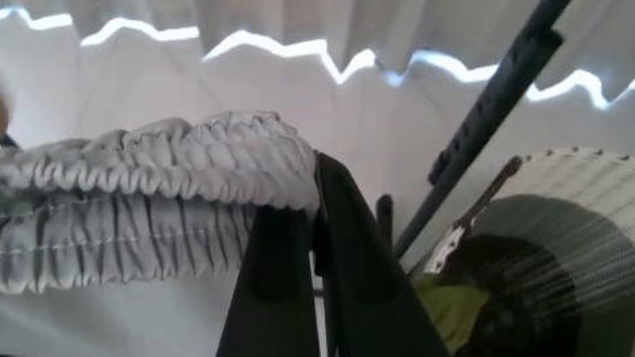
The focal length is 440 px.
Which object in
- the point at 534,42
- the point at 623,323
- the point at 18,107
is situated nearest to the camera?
the point at 534,42

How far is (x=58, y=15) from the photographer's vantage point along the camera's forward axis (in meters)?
1.34

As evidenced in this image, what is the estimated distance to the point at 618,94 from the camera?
136.7 cm

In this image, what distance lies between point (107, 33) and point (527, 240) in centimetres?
133.1

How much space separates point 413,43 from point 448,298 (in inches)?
34.36

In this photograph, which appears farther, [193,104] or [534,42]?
[193,104]

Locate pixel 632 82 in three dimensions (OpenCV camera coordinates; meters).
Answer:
(0.893, -0.273, 1.341)

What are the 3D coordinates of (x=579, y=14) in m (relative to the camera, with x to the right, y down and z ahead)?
(0.661, -0.420, 1.183)

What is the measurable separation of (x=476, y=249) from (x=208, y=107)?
2.628 ft

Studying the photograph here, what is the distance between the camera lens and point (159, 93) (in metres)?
1.27

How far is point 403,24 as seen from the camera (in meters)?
1.22

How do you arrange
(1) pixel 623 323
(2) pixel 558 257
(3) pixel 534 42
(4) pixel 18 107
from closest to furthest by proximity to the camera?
(3) pixel 534 42, (1) pixel 623 323, (2) pixel 558 257, (4) pixel 18 107

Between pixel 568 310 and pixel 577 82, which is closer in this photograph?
pixel 568 310

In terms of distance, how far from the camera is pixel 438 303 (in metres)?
0.57

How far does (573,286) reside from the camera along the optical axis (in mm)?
946

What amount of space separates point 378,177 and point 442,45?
459 mm

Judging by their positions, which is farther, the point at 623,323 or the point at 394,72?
the point at 394,72

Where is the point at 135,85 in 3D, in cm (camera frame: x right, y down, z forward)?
(-55.4, -28.4, 127.4)

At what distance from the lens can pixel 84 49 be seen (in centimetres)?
132.1

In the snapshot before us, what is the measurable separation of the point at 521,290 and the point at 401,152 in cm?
44.7

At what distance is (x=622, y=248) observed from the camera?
84.9 cm

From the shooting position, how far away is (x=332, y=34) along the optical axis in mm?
1300

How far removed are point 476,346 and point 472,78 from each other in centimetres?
78.3
